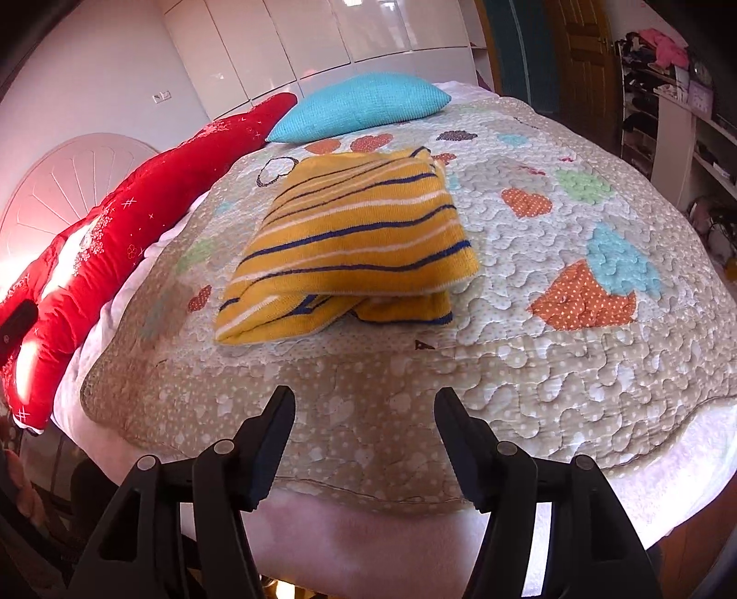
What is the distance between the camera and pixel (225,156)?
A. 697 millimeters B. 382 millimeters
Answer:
A
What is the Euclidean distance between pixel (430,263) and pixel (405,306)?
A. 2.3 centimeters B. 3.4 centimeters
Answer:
B
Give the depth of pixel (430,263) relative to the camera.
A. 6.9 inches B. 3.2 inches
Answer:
A
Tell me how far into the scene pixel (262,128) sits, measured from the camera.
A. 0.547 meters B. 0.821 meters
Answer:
B
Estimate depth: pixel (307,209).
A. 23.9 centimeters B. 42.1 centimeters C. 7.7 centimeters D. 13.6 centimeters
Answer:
A
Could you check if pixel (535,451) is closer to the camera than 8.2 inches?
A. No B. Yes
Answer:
B
